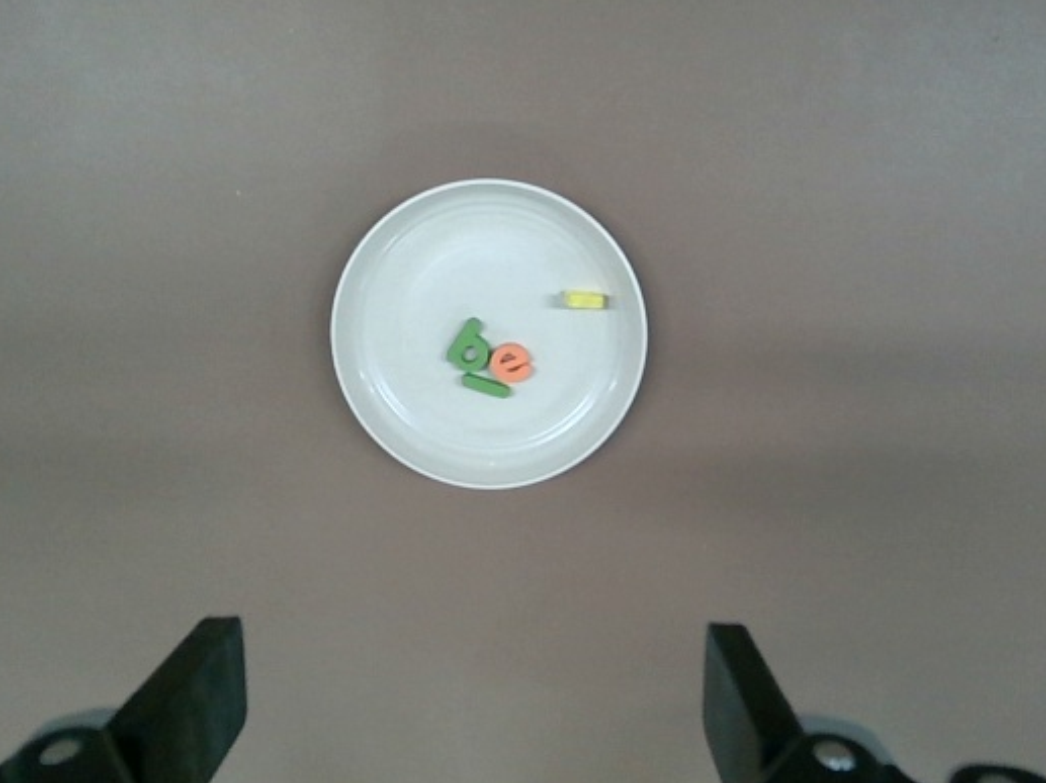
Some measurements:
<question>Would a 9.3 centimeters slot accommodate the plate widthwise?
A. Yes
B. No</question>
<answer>B. No</answer>
